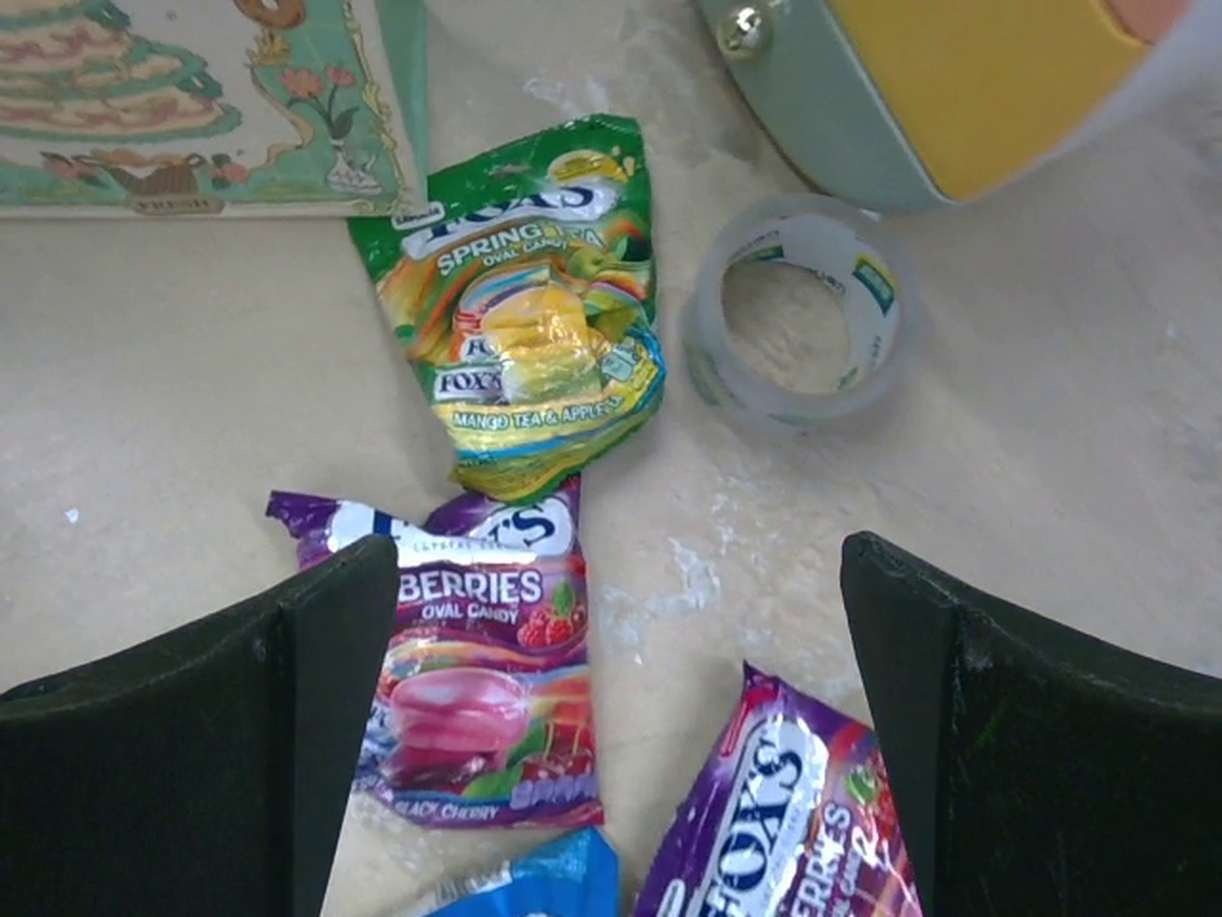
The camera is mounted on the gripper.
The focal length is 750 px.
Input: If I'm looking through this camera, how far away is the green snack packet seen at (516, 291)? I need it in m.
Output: 0.287 meters
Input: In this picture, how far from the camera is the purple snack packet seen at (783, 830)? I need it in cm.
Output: 28.8 centimeters
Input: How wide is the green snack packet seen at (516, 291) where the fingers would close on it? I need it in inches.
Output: 4.2 inches
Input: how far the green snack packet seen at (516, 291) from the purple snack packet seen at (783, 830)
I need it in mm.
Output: 232 millimeters
